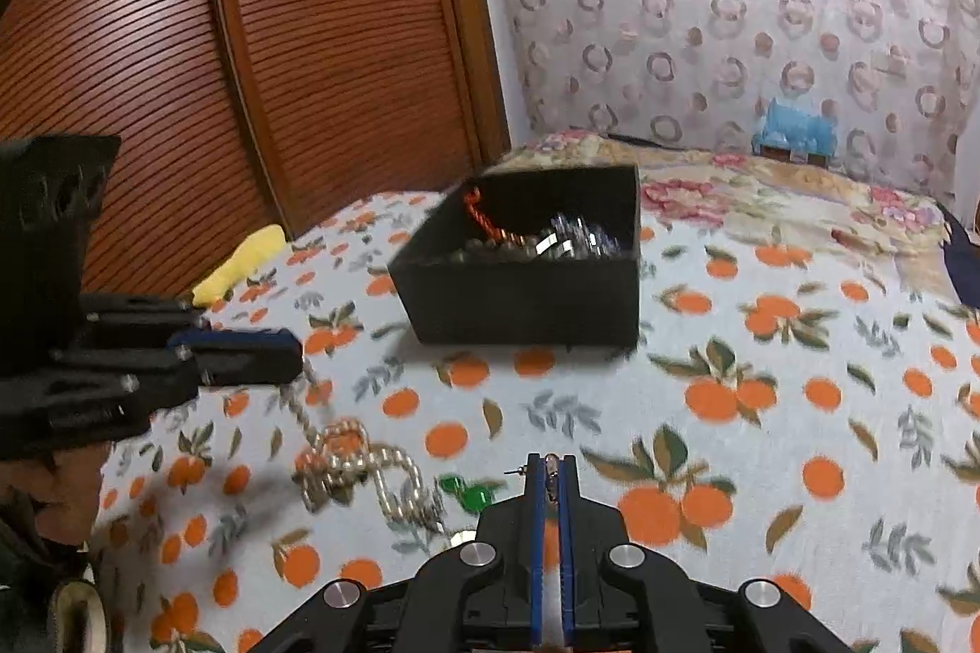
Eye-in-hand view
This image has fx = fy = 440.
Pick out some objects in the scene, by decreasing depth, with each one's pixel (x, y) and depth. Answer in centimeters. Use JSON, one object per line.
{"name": "blue tissue pack", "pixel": [790, 127], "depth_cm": 147.9}
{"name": "yellow cloth", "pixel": [261, 246], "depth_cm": 59.8}
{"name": "black box", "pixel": [503, 301], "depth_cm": 21.6}
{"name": "silver jewelry", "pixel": [332, 473], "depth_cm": 19.0}
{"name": "green earring", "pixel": [473, 499], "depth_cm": 17.3}

